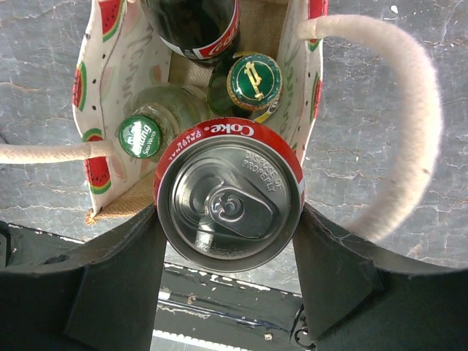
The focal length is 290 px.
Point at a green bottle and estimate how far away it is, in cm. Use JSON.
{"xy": [246, 83], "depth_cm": 13.9}
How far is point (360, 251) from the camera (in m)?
0.082
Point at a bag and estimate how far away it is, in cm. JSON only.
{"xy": [124, 58], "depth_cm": 21.5}
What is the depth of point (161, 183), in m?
0.116
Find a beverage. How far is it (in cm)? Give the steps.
Pixel: (229, 179)
Edge pixels: (229, 118), (229, 271)
Apparent size = 271 - 118 = 153 px
Actual size ~ 6.4 cm
Distance = focal length * actual size / apparent size = 290 * 6.4 / 153 = 12.1 cm
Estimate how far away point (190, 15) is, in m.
0.143
